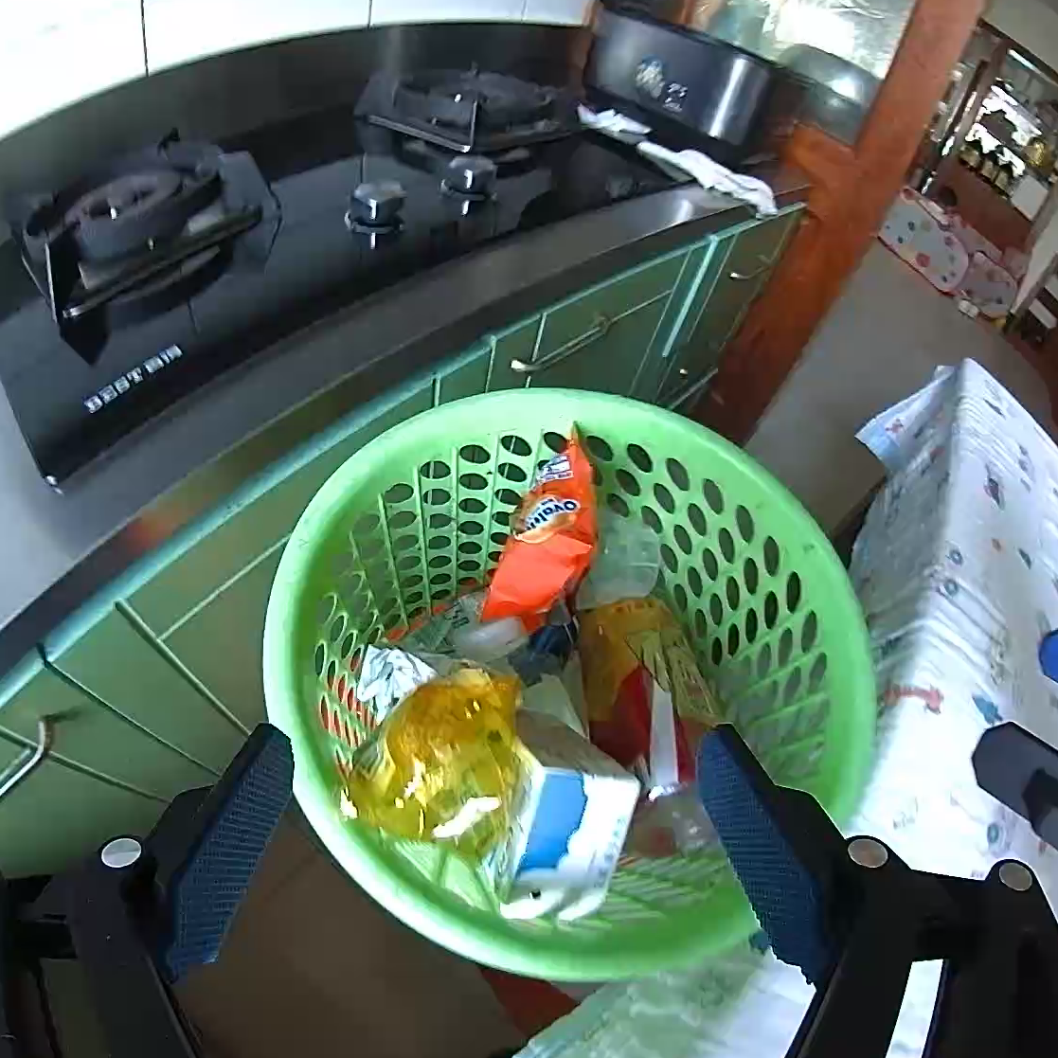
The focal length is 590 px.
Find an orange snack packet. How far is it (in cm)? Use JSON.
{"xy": [548, 542], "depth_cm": 25.7}
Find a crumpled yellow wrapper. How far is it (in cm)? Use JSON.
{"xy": [439, 760], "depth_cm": 18.7}
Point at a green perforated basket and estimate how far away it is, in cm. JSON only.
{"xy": [823, 627], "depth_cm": 25.8}
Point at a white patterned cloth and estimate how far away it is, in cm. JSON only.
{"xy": [994, 570], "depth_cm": 30.6}
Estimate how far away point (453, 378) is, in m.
0.422
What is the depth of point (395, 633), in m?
0.358
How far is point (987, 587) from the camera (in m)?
0.296
